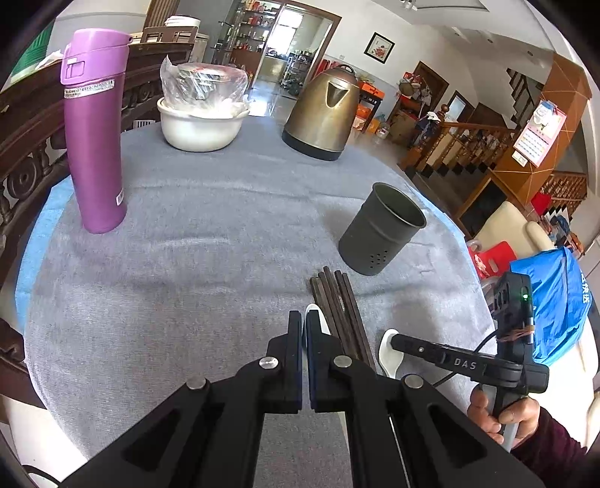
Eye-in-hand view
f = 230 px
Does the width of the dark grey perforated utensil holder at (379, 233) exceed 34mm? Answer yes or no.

Yes

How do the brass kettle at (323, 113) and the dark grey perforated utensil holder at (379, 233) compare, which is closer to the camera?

The dark grey perforated utensil holder

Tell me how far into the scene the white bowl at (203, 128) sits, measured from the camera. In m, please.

About 0.309m

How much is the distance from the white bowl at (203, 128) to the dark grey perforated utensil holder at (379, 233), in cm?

About 31.3cm

